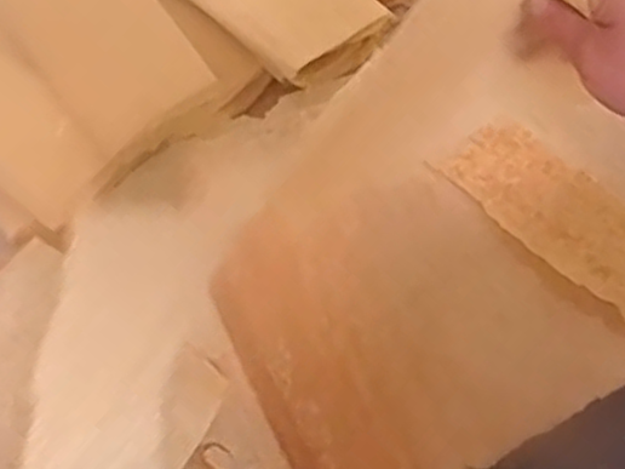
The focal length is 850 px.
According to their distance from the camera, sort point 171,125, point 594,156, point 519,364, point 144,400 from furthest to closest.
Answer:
1. point 171,125
2. point 594,156
3. point 519,364
4. point 144,400

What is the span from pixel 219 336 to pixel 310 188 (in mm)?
137

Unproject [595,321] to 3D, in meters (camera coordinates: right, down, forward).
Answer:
(0.203, 0.062, 0.588)

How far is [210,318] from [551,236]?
265 millimetres

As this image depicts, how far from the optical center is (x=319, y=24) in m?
0.754

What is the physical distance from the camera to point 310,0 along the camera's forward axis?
0.773 m

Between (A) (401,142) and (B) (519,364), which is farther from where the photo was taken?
(A) (401,142)

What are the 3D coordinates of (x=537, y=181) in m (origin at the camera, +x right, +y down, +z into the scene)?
(0.173, -0.041, 0.638)

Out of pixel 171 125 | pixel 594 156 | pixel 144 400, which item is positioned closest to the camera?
pixel 144 400

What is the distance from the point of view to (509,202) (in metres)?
0.635

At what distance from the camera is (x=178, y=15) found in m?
0.797

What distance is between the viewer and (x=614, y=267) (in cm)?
59.6

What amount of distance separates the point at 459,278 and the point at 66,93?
1.290 ft

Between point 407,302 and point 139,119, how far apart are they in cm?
29.5

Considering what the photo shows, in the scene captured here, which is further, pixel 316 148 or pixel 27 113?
pixel 27 113

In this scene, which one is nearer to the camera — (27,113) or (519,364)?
(519,364)

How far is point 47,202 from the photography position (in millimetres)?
773

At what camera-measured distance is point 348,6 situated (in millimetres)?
764

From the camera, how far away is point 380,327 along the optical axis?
62.2 centimetres

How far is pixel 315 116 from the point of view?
28.65 inches

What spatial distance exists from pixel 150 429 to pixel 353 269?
19.7cm

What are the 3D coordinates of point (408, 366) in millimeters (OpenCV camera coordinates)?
(71, 96, 612)

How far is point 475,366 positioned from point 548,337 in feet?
0.185
